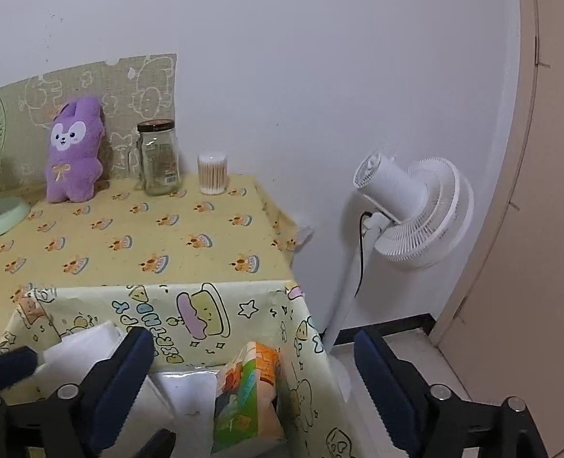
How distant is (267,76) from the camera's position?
0.593 m

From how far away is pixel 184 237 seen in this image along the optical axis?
0.415 m

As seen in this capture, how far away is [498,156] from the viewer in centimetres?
85.7

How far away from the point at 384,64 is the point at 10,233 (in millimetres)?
903

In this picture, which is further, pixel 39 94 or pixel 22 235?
pixel 39 94

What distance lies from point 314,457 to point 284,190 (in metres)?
0.653

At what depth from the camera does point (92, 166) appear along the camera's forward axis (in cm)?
49.3

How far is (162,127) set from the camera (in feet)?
1.589

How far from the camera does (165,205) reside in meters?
0.505

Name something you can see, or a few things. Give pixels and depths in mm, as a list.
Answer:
- colourful soft tissue pack (246, 402): 152 mm

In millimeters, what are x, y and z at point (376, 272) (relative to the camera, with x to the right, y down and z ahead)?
(324, 144, 973)

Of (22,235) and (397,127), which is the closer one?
(22,235)

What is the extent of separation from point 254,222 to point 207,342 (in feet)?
0.962

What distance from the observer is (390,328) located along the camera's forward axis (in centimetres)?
118.6

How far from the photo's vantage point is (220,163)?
0.540 meters

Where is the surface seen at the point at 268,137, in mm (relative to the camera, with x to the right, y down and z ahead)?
(-28, -212, 664)

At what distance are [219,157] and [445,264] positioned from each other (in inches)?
37.75

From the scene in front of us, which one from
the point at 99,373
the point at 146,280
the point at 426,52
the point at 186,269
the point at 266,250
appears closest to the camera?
the point at 99,373
